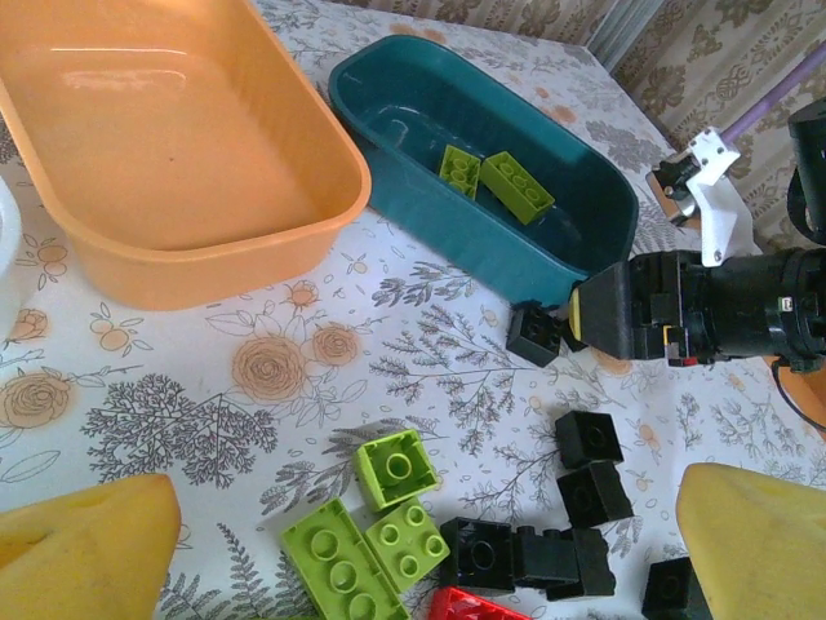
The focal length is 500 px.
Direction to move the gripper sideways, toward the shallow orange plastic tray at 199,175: left.
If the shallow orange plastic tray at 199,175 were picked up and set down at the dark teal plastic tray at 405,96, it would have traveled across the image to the right.
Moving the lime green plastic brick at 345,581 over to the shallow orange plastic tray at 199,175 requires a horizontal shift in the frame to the left.
